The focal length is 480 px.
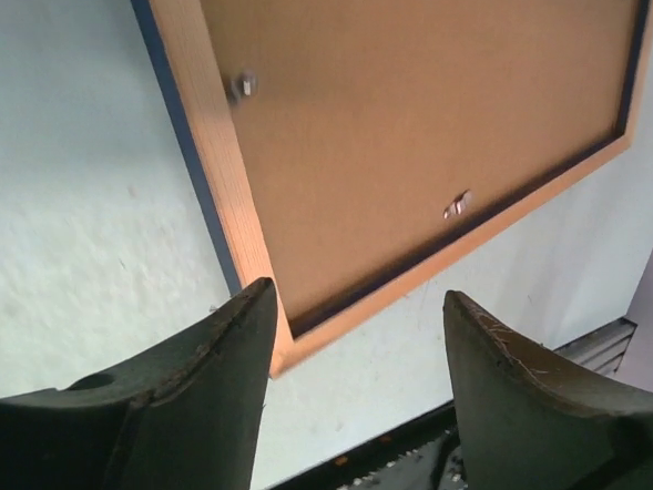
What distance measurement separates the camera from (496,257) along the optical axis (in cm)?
34.2

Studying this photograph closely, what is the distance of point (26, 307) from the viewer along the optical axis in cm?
16.9

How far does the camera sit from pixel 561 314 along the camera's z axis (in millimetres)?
459

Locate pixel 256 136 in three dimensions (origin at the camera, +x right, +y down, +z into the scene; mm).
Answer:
(-26, -41, 186)

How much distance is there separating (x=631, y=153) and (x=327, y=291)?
0.35m

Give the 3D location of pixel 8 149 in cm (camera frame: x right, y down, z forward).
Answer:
(-9.5, -2.9, 14.9)

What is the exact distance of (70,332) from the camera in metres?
0.18

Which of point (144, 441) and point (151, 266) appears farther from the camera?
point (151, 266)

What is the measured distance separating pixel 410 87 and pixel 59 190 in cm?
14.9

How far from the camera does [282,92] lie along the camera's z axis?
18.5 centimetres

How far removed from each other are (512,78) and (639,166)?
26.8 centimetres

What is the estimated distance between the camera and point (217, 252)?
0.20 metres

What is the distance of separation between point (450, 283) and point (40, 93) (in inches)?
9.89

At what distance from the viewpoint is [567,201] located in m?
0.38

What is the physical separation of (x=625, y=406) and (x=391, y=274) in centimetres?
20.2

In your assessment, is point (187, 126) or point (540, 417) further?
point (187, 126)

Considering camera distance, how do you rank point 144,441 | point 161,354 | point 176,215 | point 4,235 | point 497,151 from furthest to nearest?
point 497,151
point 176,215
point 4,235
point 161,354
point 144,441

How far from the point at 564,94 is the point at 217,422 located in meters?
0.30

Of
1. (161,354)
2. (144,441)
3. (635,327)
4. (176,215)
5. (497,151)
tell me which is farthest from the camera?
(635,327)

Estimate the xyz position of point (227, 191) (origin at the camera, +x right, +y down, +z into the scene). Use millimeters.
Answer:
(-35, -20, 177)

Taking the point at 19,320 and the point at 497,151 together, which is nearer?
the point at 19,320

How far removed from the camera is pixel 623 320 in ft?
2.01

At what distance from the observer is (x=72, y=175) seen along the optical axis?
162mm
